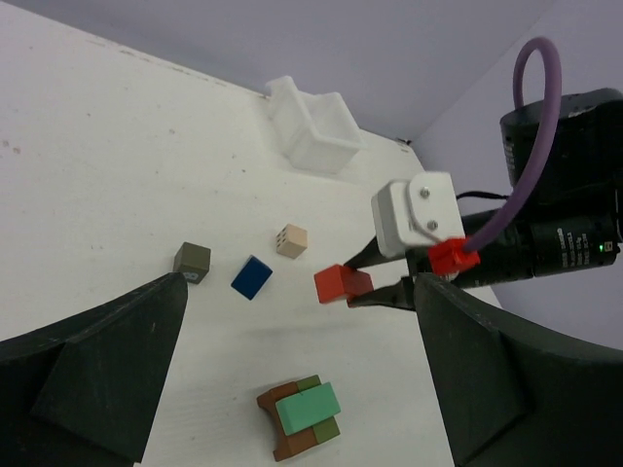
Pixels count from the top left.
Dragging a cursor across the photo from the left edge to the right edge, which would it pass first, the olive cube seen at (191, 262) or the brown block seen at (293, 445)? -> the olive cube
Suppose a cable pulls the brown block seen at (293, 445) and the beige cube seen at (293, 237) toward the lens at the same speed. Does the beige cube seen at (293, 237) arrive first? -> no
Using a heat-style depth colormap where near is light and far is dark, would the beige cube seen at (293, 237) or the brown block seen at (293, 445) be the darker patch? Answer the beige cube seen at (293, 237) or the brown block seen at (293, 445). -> the beige cube
